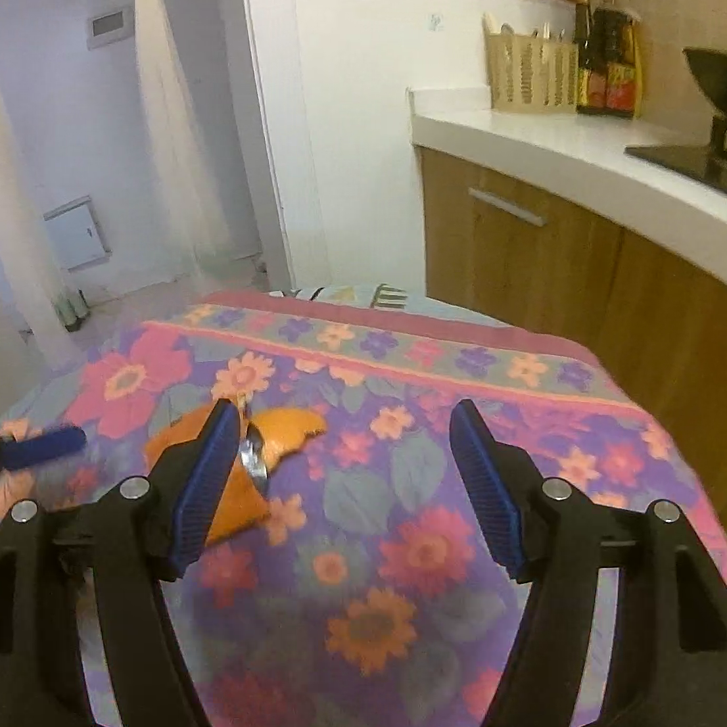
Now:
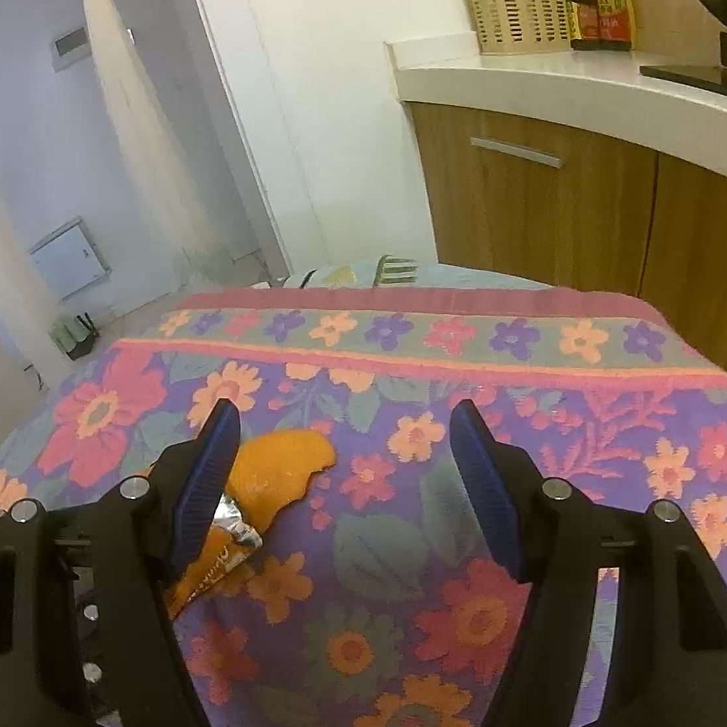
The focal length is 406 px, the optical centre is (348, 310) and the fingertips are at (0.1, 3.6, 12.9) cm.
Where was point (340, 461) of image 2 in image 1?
[331, 432]
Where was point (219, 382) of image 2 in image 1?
[239, 367]
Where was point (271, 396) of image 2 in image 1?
[282, 380]
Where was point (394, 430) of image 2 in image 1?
[376, 416]
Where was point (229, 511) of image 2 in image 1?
[250, 456]
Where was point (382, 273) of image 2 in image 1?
[378, 298]
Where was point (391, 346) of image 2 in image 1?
[379, 355]
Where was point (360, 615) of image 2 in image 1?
[340, 542]
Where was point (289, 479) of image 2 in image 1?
[291, 440]
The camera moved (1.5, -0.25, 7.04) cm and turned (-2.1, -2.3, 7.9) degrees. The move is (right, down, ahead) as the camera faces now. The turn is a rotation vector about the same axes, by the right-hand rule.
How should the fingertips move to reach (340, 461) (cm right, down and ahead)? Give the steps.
In image 1: (331, 432)
Lens distortion: small
With the camera's turn undone = (331, 432) rotated by (2.1, 2.3, -7.9) degrees = (363, 416)
Disparity in y = 416 - 461 = -45 px
Pixels from centre = 416 - 310 = 106 px
Depth = (focal length × move down - pixels from centre × move ahead) / disparity = (406 × (-0.25) - 106 × 7.04) / (-45) = (-101.5 - 746.24) / (-45) = -847.74 / (-45) = 18.8 cm
Right of the camera ≈ -0.4 cm
Down from the camera ≈ 7.4 cm
Offset = (right, down, depth) - fingertips = (-0.4, 7.4, 18.8) - (0.1, 3.6, 12.9) = (-0.5, 3.8, 5.9) cm
Would closing now pinch that exact spot? no
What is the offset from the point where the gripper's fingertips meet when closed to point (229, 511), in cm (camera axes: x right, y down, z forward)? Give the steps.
In image 1: (250, 456)
Lens distortion: too large to triangulate
Estimated depth ≈ 14.8 cm
Right of the camera ≈ -4.9 cm
Down from the camera ≈ 8.3 cm
Offset = (right, down, depth) - fingertips = (-4.9, 8.3, 14.8) - (0.1, 3.6, 12.9) = (-5.0, 4.7, 1.9) cm
Would closing now pinch that exact spot? no
